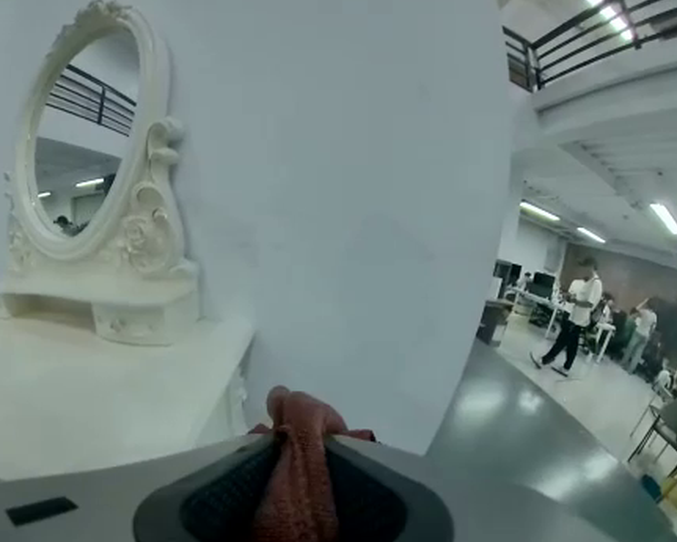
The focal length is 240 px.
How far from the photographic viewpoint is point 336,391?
1.751 feet

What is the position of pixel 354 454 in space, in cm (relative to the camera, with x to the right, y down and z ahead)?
(0.8, 6.6, 7.3)

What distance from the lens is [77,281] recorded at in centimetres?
38.7

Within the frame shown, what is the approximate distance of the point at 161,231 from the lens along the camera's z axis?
1.334ft

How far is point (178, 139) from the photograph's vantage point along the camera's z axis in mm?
411

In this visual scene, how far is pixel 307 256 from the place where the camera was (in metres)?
0.488

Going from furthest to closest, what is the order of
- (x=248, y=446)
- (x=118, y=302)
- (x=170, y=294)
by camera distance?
(x=170, y=294)
(x=118, y=302)
(x=248, y=446)

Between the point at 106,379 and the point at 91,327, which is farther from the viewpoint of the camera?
the point at 91,327

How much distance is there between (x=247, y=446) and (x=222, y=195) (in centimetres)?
48.2

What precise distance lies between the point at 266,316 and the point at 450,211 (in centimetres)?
45.6

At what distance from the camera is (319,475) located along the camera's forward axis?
0.072 metres

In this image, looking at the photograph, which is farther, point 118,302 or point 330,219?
point 330,219

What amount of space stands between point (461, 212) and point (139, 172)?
67.2cm

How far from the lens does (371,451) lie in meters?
0.077

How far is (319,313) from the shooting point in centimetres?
50.6

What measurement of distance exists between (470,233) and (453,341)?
0.832ft

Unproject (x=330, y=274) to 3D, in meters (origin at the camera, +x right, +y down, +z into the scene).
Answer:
(-0.016, 0.006, 0.498)
